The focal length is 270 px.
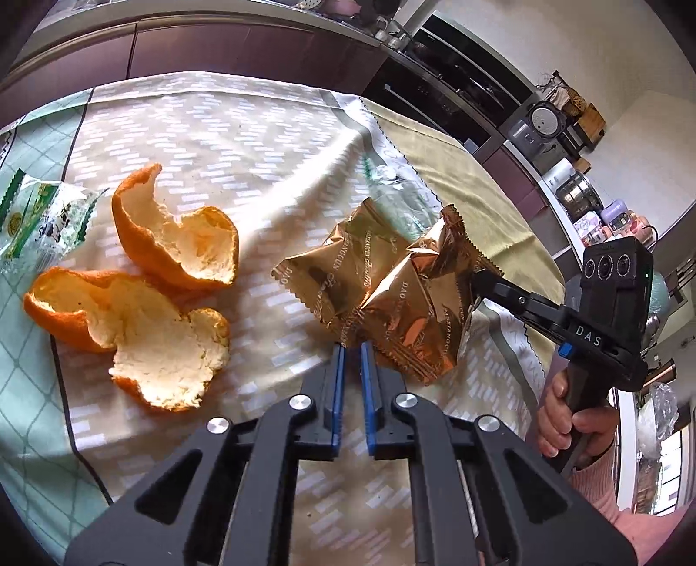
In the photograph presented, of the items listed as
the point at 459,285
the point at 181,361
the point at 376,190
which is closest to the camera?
the point at 181,361

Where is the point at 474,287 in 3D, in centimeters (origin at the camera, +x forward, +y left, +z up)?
(17.2, -8.5, -0.4)

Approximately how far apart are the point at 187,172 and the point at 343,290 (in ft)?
0.397

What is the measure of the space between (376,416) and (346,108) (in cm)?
34.6

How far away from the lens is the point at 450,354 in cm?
13.6

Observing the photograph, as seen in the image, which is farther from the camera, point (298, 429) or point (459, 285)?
point (459, 285)

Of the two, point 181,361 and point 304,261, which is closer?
point 181,361

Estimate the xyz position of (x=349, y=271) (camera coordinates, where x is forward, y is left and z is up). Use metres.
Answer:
(0.123, 0.001, 0.005)

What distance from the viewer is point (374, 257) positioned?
134 millimetres

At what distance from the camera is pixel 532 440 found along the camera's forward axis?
0.172m

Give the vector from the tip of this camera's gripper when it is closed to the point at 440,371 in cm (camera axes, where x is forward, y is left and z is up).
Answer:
(0.4, -4.9, -1.4)

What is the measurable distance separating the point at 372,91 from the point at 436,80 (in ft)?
1.258

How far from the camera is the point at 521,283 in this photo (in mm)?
304

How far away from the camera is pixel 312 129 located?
9.06 inches

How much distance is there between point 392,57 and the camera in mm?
1105

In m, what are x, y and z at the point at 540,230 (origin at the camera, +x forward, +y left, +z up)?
(1.168, -1.022, 0.277)

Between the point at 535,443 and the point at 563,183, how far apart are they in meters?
1.641

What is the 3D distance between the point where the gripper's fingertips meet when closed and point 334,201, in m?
0.109

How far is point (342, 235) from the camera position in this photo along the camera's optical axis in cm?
13.2

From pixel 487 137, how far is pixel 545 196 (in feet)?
1.549

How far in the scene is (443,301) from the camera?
13.9 centimetres

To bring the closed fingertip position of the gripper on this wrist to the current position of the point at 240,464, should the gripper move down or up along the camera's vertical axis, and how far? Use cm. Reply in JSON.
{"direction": "down", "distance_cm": 1.7}

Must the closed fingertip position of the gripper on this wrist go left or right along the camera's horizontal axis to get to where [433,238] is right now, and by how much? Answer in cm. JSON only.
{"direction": "right", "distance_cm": 4.6}

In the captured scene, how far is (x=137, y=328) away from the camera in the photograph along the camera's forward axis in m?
0.074

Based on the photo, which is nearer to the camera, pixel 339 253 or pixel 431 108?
pixel 339 253

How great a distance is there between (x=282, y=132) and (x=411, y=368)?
0.209 meters

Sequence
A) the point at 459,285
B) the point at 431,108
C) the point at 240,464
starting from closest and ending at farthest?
the point at 240,464, the point at 459,285, the point at 431,108
